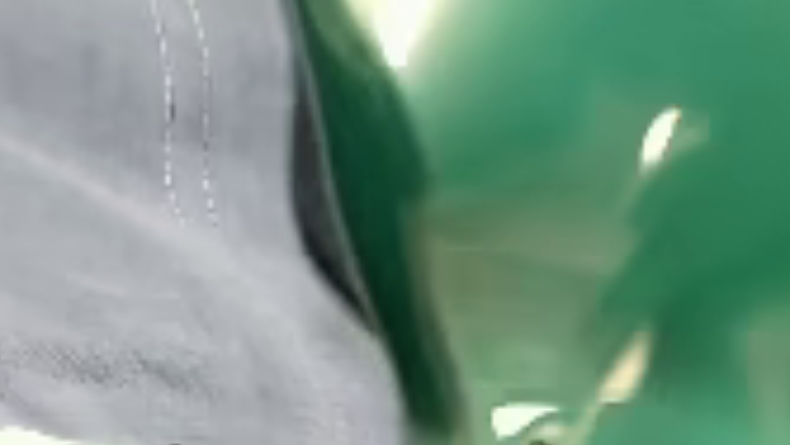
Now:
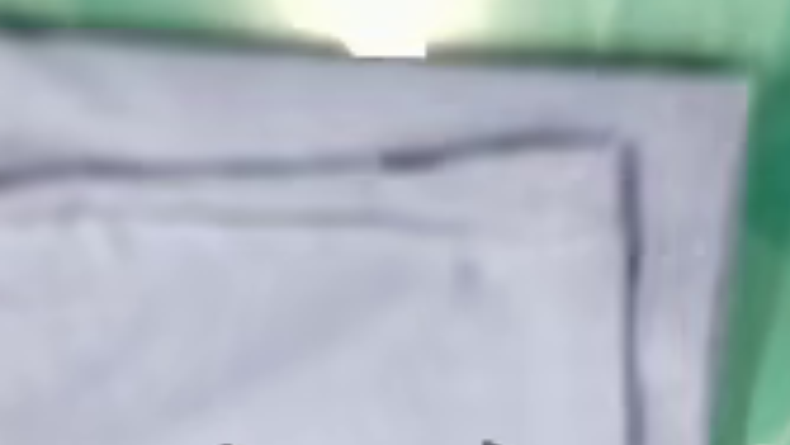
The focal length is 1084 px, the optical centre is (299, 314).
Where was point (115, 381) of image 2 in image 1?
out of view
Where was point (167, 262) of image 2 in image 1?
out of view
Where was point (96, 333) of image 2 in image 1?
out of view
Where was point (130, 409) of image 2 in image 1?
out of view
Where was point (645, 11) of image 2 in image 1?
out of view
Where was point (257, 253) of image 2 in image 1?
out of view
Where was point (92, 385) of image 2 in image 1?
out of view
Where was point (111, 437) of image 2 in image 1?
out of view
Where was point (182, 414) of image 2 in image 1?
out of view
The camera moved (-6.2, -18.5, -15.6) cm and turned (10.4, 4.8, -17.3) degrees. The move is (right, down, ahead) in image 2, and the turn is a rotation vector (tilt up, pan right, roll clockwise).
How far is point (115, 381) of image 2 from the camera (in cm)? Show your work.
Match in image 1: out of view, so can't triangulate
Depth ~ 30.0 cm
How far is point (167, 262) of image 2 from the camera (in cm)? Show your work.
Match in image 1: out of view, so can't triangulate
Depth ~ 27.7 cm
